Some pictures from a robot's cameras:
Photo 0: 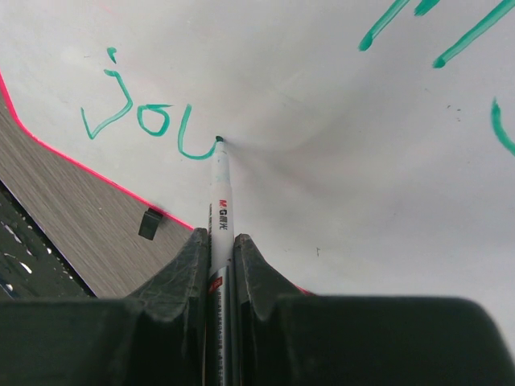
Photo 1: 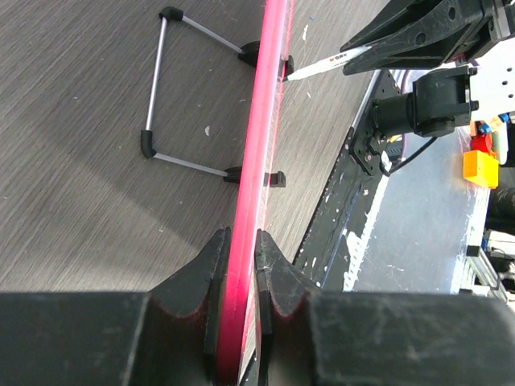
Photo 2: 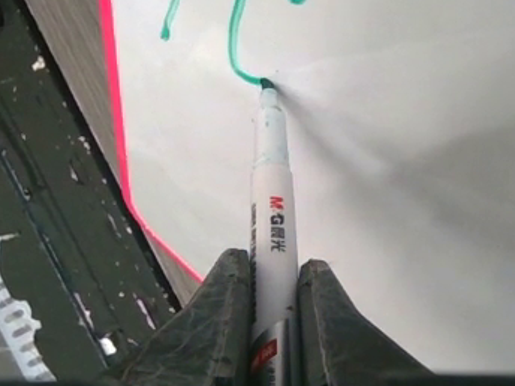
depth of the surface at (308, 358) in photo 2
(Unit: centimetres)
9.4 centimeters
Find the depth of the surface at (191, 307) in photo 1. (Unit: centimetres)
6.8 centimeters
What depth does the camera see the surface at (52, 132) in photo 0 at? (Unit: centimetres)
23.8 centimeters
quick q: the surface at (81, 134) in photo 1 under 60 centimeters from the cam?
yes
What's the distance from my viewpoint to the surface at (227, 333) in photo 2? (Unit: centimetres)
9.7 centimeters
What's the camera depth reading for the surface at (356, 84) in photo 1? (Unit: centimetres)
57.1 centimeters
